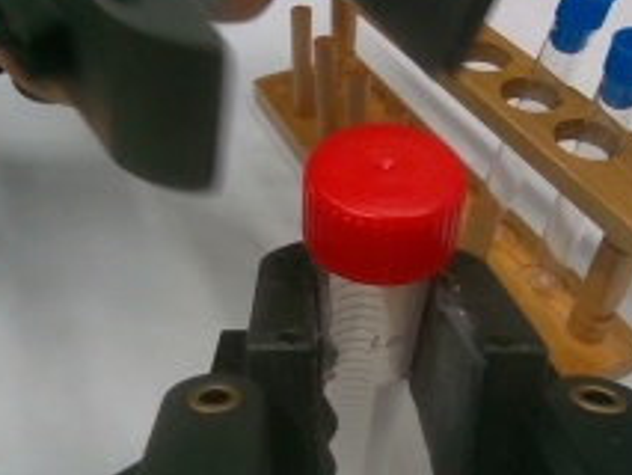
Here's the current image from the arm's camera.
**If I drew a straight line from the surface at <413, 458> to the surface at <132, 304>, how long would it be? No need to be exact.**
Around 0.14 m.

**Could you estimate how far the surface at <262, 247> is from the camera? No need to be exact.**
Around 0.30 m.

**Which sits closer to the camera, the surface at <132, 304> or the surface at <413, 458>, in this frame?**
The surface at <413, 458>.

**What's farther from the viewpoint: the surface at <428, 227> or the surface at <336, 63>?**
The surface at <336, 63>.

